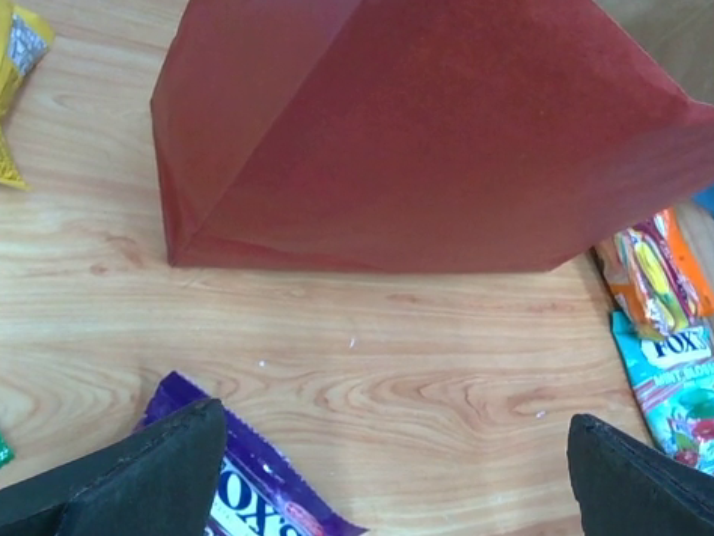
[request] Tell the distance of the fingers tips to the bag at <402, 125>. Give it in centimeters. No need to be exact. Just the number.
[reply] 12
